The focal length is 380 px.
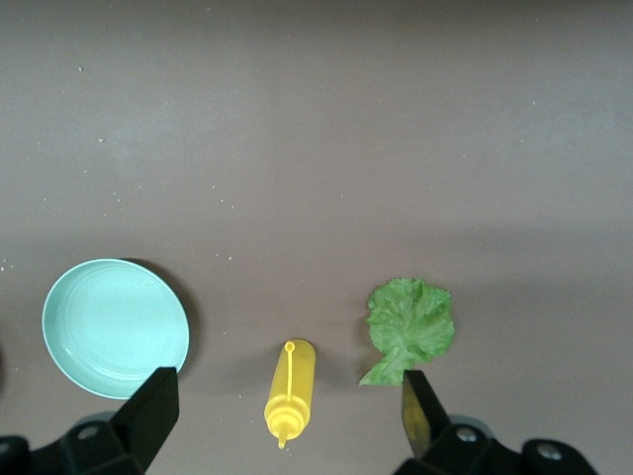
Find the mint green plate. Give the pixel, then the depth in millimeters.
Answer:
(116,328), 527 millimeters

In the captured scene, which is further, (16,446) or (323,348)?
(323,348)

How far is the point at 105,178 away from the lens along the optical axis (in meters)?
0.498

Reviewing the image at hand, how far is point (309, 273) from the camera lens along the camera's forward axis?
51.0 centimetres

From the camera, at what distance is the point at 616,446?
53.7cm

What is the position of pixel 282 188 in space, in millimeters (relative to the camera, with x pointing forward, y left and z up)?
(492, 47, 65)

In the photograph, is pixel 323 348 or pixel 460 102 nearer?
pixel 460 102

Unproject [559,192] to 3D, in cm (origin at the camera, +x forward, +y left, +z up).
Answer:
(48.1, -30.4, 5.9)

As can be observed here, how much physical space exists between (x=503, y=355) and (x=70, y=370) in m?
0.595

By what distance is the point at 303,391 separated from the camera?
16.33 inches

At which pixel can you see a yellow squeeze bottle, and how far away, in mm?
(293, 390), 408 mm

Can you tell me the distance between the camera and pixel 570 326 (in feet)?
1.673

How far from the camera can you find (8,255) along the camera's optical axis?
1.708 ft

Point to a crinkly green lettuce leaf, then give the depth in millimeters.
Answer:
[410,328], 505 millimeters

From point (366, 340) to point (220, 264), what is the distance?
0.224 meters

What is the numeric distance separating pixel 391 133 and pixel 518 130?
6.20 inches

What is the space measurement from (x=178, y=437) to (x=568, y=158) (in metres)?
0.656

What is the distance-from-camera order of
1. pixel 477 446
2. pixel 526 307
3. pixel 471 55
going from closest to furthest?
pixel 477 446, pixel 471 55, pixel 526 307

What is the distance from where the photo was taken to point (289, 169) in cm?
48.8

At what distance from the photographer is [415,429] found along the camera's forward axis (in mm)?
128
